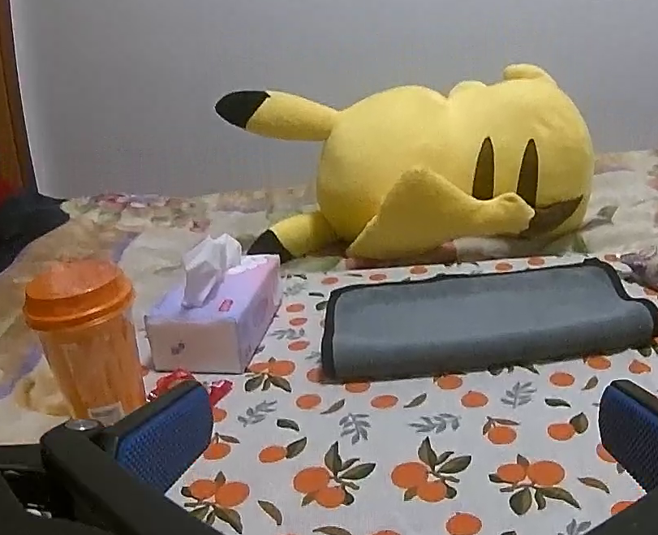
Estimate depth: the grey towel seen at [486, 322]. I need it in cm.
about 52.7 centimeters
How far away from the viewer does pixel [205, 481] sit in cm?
about 39.1 centimeters
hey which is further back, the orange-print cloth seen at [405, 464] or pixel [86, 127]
pixel [86, 127]
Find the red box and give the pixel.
no red box visible
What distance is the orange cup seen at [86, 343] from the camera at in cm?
about 37.8 centimeters
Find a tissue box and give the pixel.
[218, 314]
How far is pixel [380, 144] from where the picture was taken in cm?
about 76.0 centimeters
